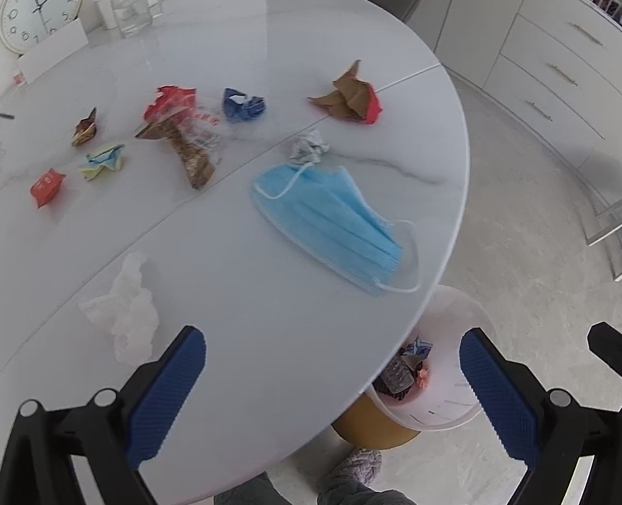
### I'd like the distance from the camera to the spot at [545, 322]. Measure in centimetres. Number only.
99.3

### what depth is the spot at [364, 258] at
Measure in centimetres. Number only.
26.1

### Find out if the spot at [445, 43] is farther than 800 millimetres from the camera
Yes.

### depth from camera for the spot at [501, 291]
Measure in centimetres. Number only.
105.1

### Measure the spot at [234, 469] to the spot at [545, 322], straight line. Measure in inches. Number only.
50.5

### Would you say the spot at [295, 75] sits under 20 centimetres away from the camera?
No.

